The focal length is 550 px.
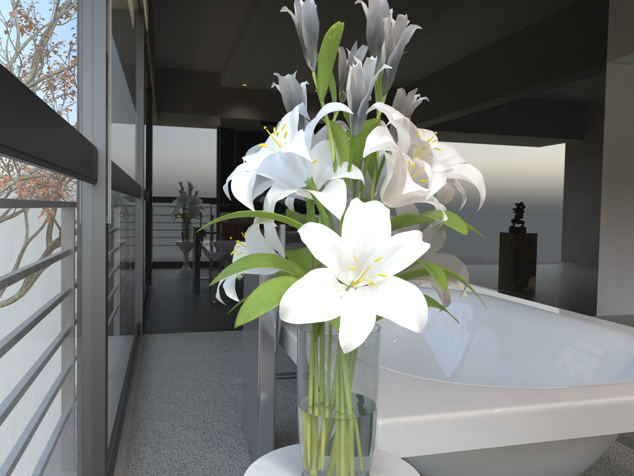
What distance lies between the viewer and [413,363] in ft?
9.50

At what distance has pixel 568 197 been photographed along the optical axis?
4935 millimetres

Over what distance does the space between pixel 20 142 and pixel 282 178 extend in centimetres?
33

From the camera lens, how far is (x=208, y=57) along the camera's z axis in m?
4.04

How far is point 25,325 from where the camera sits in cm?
224

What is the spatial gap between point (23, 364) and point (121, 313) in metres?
2.05

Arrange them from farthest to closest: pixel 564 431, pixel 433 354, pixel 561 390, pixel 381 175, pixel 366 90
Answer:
pixel 433 354 → pixel 561 390 → pixel 564 431 → pixel 381 175 → pixel 366 90

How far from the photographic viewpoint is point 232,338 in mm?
3948

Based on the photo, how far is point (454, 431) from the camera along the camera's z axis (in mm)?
1177

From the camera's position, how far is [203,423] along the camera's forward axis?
2379mm

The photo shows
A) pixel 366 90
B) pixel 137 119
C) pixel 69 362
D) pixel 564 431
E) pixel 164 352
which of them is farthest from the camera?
pixel 137 119

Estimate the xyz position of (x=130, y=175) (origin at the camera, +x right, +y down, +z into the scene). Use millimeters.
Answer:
(-1301, -397, 3840)

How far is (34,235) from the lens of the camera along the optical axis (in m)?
5.44

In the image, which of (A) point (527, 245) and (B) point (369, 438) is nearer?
(B) point (369, 438)

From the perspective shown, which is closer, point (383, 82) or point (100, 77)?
point (383, 82)

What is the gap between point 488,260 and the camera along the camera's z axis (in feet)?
15.6

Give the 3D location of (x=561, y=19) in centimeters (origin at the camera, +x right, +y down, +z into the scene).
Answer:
(216, -187, 483)

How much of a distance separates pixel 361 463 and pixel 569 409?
2.06 feet

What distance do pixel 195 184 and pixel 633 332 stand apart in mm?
2986

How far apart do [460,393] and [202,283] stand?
3042mm

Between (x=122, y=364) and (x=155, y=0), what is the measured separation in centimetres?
254

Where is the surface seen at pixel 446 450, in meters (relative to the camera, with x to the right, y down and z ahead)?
(0.28, 0.47, 1.17)

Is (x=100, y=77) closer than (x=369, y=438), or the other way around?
(x=369, y=438)
